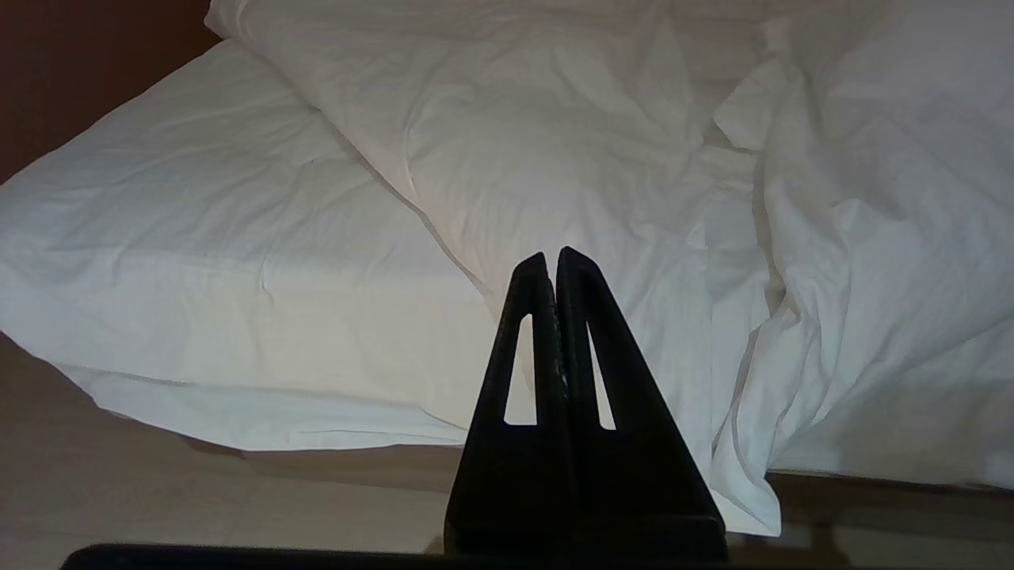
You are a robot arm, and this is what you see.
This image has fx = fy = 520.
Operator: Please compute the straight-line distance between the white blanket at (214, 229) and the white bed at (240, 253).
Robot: My estimate is 46 millimeters.
